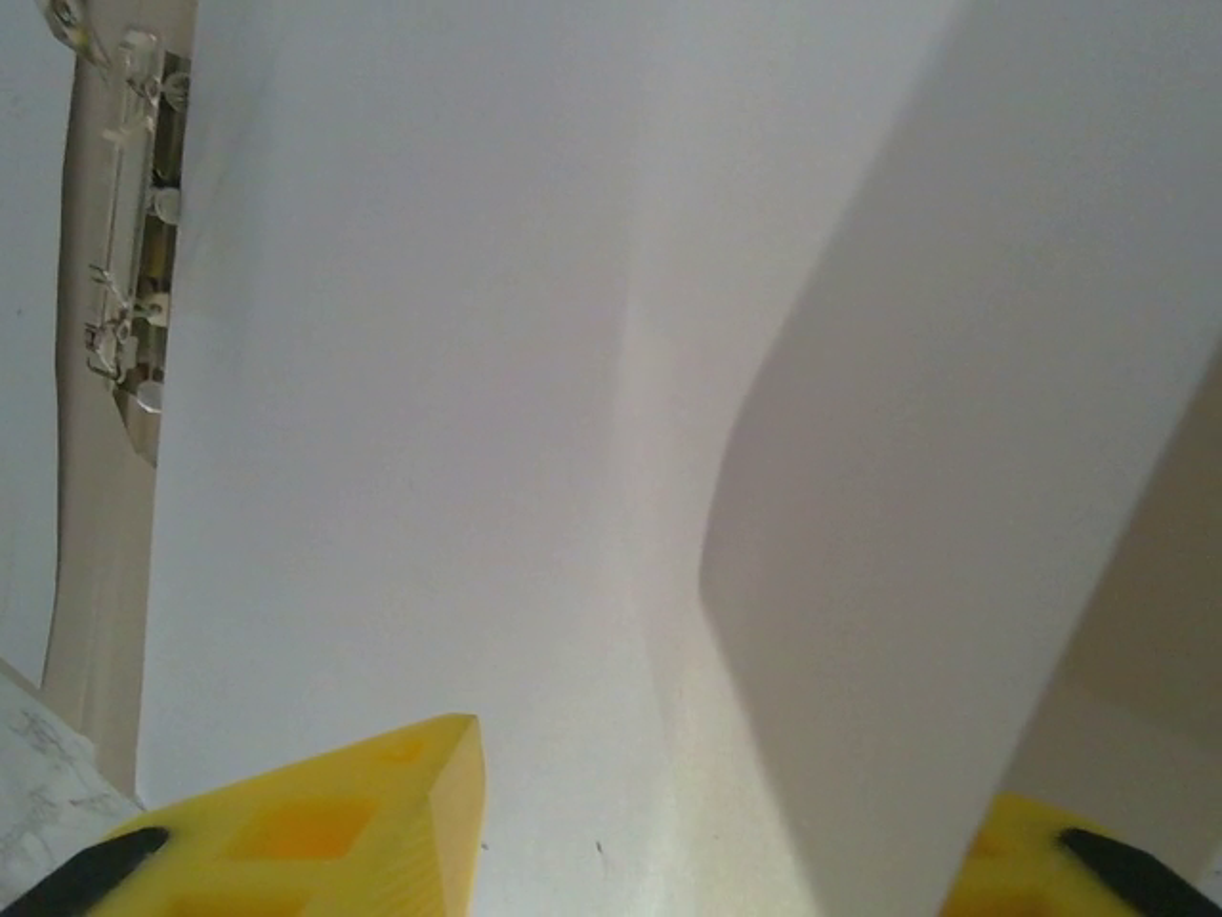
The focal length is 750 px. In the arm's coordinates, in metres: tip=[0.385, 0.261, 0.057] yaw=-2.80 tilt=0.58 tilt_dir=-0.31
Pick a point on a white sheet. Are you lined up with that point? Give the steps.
White sheet: pixel (35, 67)
Where the gripper would land: (724, 657)
Offset right in the picture ≈ -0.194 m
Offset up in the picture ≈ 0.133 m
Picture right, in the arm's axes = (cos(yaw), sin(yaw)) = (cos(-2.80), sin(-2.80)) = (-0.942, -0.335)
Picture up, in the arm's axes = (-sin(yaw), cos(yaw)) = (0.335, -0.942)
Move = offset right × picture right + offset up × picture up = -0.194 × (-0.942, -0.335) + 0.133 × (0.335, -0.942) = (0.227, -0.060) m
Target = tip + move = (0.385, 0.261) + (0.227, -0.060) = (0.612, 0.201) m
Distance to move = √(0.227² + (-0.060)²) = 0.235 m
Lined up (within 0.02 m)? 0.235 ≥ 0.02, so no
